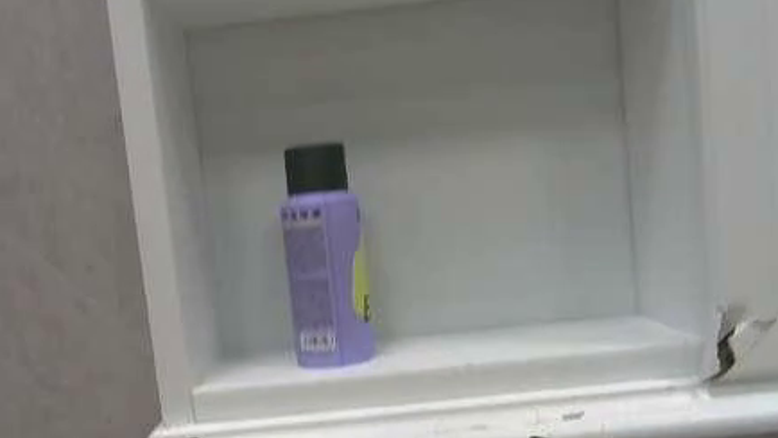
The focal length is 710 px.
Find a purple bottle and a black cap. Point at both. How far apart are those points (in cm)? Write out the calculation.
Purple bottle: at (319, 216), depth ≈ 38.2 cm
Black cap: at (316, 167), depth ≈ 38.6 cm
Gap in the image plane ≈ 2.7 cm
Depth gap = 38.6 - 38.2 = 0.4 cm
Total distance = √(gap in the image plane² + depth gap²) = √(2.7² + 0.4²) = 2.7 cm
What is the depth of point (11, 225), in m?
0.463
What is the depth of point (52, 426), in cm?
47.4
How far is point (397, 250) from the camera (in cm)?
45.3
